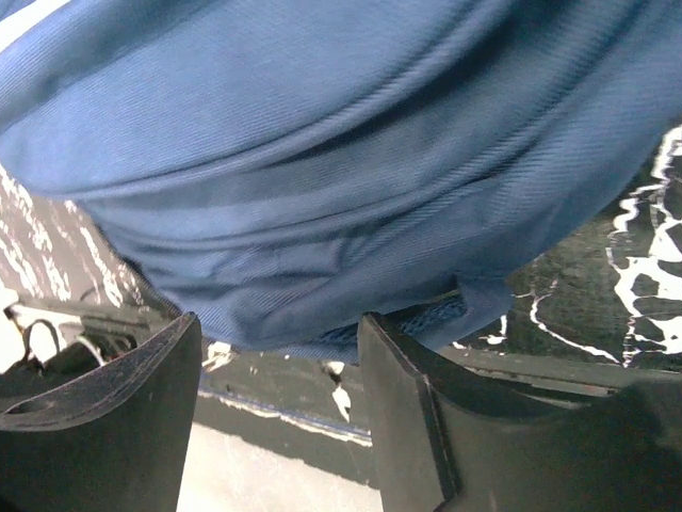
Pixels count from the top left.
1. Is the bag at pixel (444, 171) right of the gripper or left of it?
right
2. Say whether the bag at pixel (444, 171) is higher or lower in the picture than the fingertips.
higher
